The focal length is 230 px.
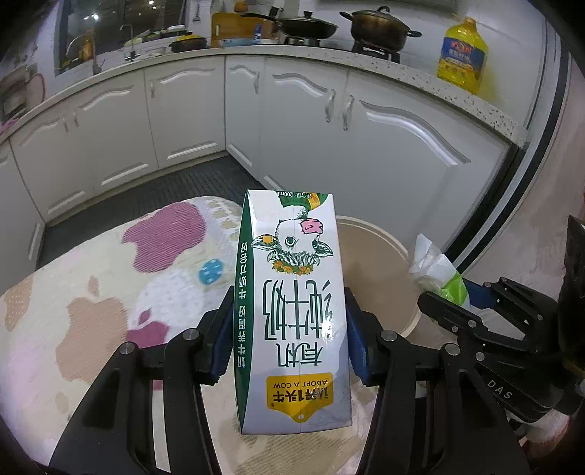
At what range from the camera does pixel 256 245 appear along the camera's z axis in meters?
0.100

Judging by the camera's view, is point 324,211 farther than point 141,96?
No

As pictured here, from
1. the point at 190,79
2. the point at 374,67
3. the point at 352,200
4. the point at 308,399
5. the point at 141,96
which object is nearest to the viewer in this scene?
the point at 308,399

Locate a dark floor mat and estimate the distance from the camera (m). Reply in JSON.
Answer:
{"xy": [175, 186], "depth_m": 1.168}

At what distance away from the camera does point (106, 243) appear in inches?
9.87

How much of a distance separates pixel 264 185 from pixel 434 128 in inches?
34.11

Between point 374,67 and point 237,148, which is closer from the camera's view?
point 374,67

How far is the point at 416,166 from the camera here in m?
0.451

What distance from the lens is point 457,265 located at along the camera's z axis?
13.93 inches

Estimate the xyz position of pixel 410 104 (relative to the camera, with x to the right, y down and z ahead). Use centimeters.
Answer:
(27.0, -30.2, 38.7)

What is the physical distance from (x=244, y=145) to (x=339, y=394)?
1.241m

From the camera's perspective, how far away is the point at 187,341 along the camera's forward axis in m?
0.072

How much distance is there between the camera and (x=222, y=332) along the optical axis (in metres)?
0.081

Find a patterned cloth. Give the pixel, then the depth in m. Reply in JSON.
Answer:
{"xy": [109, 292], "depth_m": 0.203}

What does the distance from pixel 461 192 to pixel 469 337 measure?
0.416 meters

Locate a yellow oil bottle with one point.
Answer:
(462, 54)

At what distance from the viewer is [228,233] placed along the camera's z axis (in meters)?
0.285

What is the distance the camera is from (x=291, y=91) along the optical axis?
678 millimetres

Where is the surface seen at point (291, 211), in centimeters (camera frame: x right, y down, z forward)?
(0.1, -1.3, 11.0)

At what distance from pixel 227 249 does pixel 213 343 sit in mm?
202

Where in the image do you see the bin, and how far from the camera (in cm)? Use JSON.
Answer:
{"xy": [380, 277], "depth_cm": 45.2}
